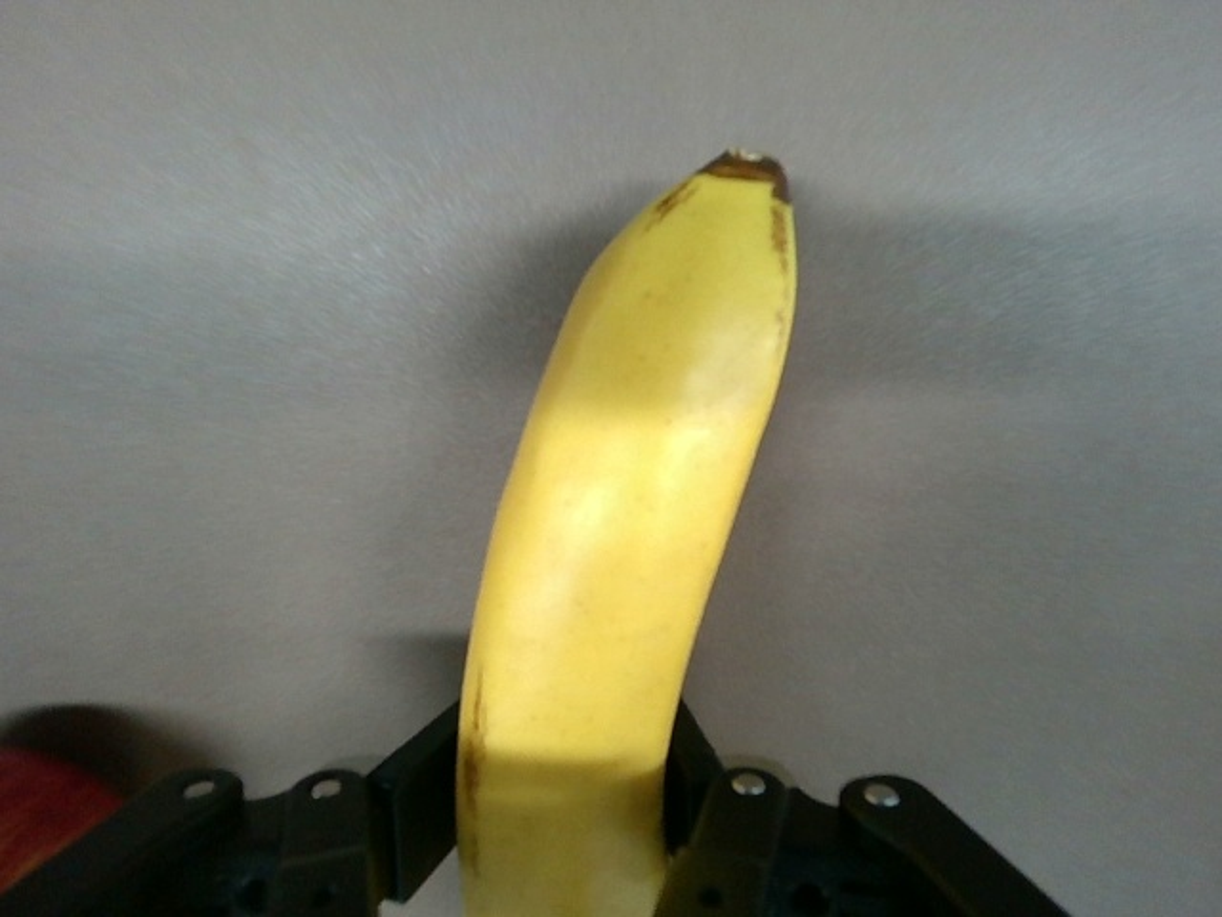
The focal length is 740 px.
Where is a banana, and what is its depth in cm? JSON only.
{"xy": [659, 383], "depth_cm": 11.4}
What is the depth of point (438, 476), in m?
0.156
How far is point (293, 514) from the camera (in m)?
0.159
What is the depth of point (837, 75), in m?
0.137
